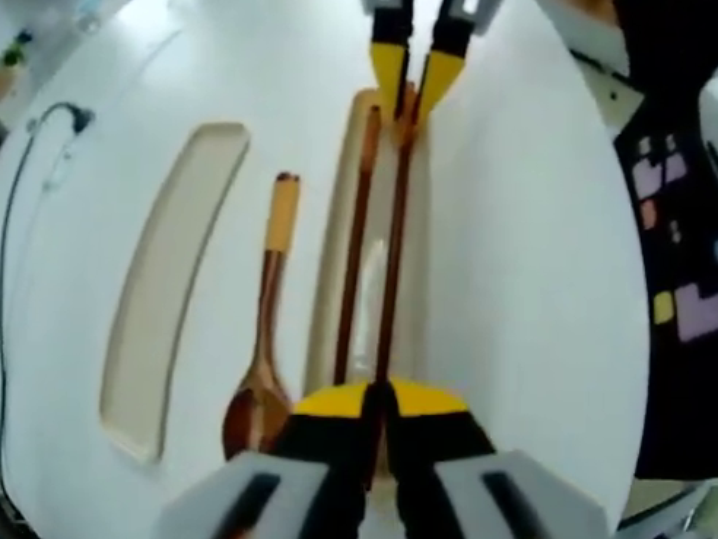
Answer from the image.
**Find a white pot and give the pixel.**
I can't tell, because I don't see any white pot.

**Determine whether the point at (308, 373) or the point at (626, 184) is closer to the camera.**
The point at (308, 373)

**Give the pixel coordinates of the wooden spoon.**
(264, 339)

